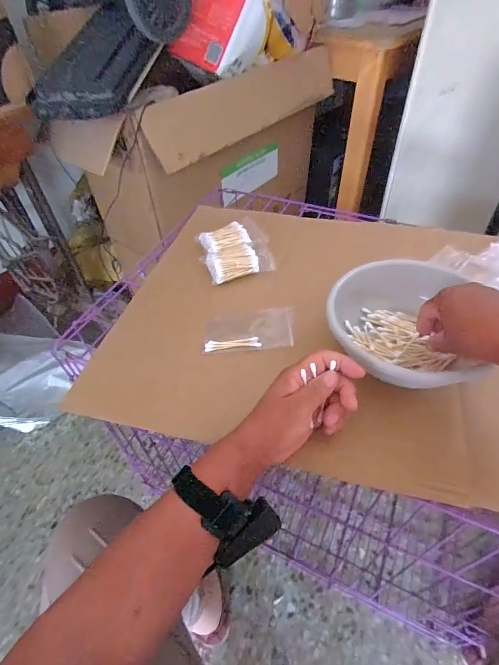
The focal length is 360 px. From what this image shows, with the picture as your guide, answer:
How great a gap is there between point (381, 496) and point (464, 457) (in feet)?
1.931

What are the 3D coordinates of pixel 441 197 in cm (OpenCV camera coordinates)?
(59.6, -41.9, 112.3)

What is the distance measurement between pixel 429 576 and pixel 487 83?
1168 millimetres

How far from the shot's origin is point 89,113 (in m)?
0.704

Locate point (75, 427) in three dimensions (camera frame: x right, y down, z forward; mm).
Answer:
(-509, 276, 1056)

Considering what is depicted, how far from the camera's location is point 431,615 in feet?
2.404

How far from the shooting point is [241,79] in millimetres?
955

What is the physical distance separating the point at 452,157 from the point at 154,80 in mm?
843

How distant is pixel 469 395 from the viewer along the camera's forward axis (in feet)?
1.300

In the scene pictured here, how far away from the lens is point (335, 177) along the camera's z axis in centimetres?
142.4

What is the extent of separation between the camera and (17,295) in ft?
4.339

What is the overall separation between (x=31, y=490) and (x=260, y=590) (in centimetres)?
61.6

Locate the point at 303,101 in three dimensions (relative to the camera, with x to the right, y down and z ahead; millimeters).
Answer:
(171, -738, 1157)

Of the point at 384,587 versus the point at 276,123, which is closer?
the point at 384,587

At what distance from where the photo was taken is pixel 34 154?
893 millimetres

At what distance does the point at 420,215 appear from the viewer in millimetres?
1186

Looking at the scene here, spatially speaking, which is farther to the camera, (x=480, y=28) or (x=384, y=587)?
(x=480, y=28)

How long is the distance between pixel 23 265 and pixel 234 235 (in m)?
0.776

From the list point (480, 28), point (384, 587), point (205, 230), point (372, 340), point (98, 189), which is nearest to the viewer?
point (372, 340)

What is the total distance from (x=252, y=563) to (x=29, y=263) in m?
0.995

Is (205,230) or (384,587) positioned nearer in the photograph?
(205,230)

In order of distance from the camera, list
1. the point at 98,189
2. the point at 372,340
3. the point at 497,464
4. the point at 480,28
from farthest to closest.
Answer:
the point at 98,189
the point at 480,28
the point at 372,340
the point at 497,464

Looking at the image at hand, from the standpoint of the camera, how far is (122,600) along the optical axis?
0.296 m
